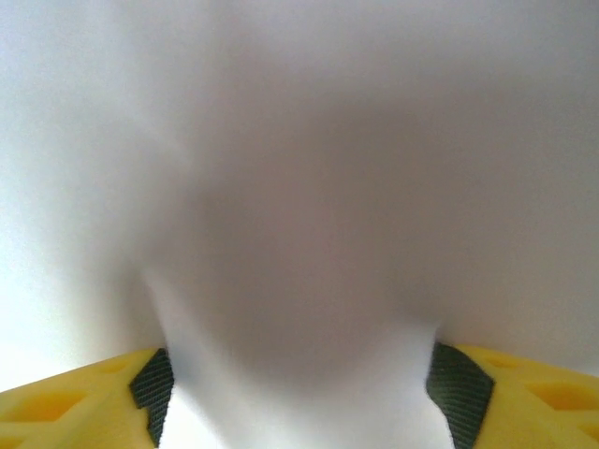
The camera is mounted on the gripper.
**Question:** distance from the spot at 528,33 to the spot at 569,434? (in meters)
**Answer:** 0.067 meters

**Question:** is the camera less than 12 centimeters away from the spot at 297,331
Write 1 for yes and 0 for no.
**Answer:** 1

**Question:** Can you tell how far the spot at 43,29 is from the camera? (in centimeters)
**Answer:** 6.7 centimeters

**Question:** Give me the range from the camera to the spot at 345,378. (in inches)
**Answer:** 3.8 inches

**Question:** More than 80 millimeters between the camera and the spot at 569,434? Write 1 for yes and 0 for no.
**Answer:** 0

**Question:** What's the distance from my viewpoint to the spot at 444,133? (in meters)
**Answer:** 0.073 meters

